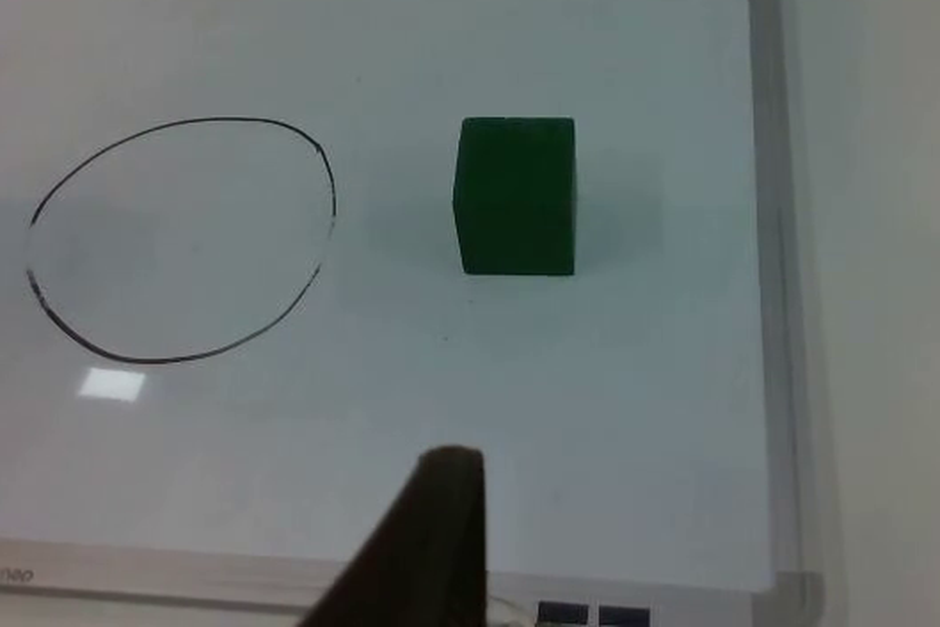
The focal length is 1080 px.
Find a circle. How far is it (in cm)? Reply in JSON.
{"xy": [183, 237], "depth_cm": 49.9}
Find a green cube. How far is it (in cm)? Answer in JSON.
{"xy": [517, 196], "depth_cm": 42.8}
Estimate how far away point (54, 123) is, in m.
0.56
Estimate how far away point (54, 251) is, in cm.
50.1
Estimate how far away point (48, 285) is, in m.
0.49
